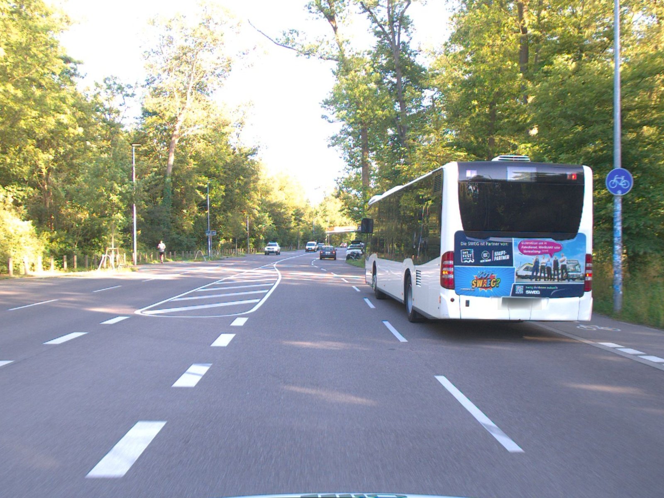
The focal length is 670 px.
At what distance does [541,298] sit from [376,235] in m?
10.2

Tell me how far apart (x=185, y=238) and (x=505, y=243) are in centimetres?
7193

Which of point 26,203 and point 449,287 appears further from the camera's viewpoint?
point 26,203

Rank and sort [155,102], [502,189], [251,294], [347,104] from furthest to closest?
1. [155,102]
2. [347,104]
3. [251,294]
4. [502,189]

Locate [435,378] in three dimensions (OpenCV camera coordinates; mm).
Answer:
(1295, 1534, 8374)

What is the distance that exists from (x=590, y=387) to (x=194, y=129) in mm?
75424

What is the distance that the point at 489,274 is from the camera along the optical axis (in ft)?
33.4

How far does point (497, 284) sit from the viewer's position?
33.3 ft

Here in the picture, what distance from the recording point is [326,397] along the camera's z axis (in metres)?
7.08

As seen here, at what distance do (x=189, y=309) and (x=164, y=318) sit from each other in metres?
2.17

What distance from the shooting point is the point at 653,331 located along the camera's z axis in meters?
13.3

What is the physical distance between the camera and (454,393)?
24.2 ft

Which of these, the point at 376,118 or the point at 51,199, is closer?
the point at 51,199

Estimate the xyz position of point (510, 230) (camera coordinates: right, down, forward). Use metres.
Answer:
(2.69, -0.26, 10.18)

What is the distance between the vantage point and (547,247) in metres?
10.2

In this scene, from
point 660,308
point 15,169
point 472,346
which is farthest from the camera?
point 15,169

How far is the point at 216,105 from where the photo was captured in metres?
78.0

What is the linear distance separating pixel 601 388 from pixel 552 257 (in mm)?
2810

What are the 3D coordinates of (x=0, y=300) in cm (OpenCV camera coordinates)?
(-957, 142, 1915)

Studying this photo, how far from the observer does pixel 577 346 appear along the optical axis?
11.0 m

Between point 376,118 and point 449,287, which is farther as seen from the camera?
point 376,118

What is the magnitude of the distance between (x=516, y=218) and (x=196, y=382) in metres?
5.39

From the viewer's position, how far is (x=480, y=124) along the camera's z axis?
46817 millimetres
